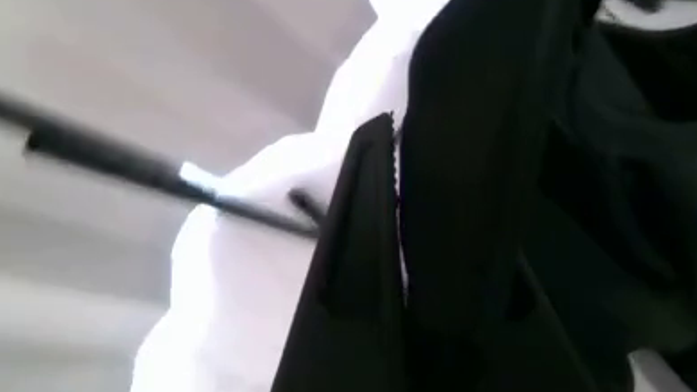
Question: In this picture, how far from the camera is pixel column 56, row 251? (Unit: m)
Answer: 1.120

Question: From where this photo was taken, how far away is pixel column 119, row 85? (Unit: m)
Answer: 1.011

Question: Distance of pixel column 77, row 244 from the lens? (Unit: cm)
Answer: 114.7

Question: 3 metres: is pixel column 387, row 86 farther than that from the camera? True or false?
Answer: False.

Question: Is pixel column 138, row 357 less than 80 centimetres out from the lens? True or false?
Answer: False.

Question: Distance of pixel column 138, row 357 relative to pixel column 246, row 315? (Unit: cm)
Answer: 27.4

